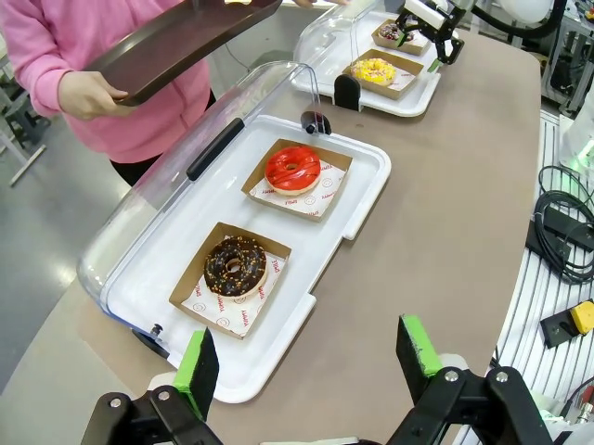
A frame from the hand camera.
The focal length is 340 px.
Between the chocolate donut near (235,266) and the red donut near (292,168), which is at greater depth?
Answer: The red donut
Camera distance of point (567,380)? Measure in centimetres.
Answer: 43.4 cm
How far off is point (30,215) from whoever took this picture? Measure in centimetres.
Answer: 195.6 cm
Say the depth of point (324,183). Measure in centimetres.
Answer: 54.1 cm
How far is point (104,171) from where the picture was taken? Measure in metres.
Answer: 2.046 m
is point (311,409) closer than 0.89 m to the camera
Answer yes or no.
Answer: Yes
